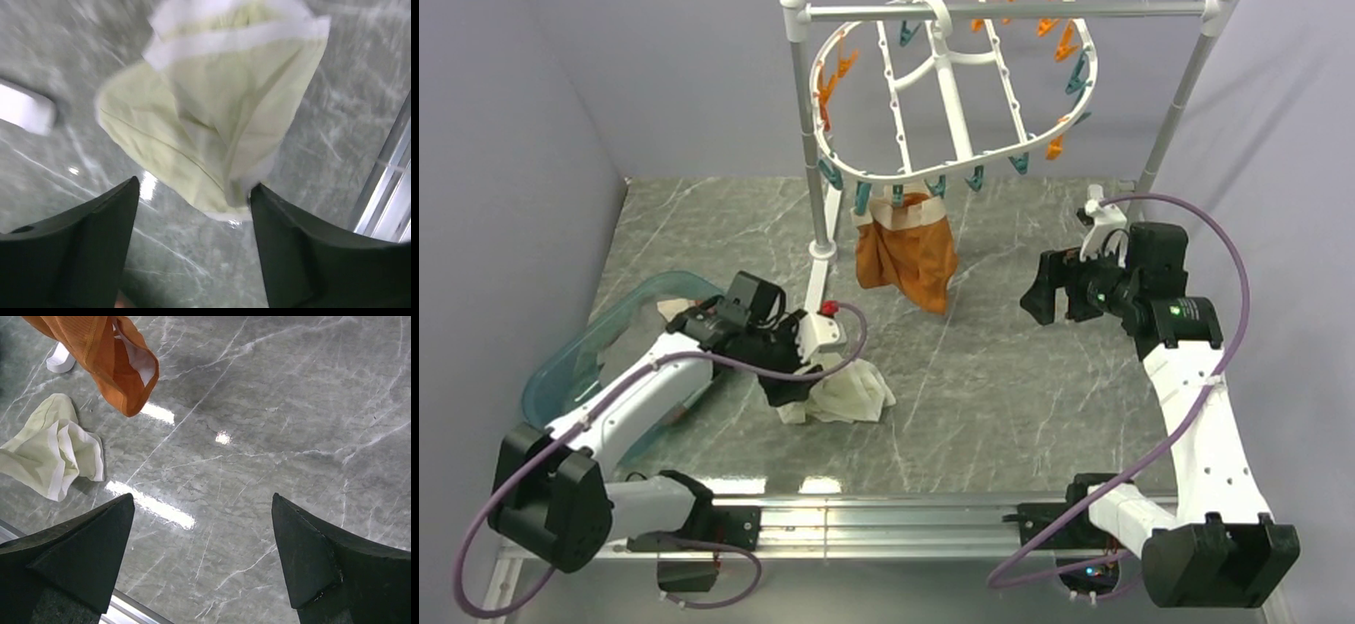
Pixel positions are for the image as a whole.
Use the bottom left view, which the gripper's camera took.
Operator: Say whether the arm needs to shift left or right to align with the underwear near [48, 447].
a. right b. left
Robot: b
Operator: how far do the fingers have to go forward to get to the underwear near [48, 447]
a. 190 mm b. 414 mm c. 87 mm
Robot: a
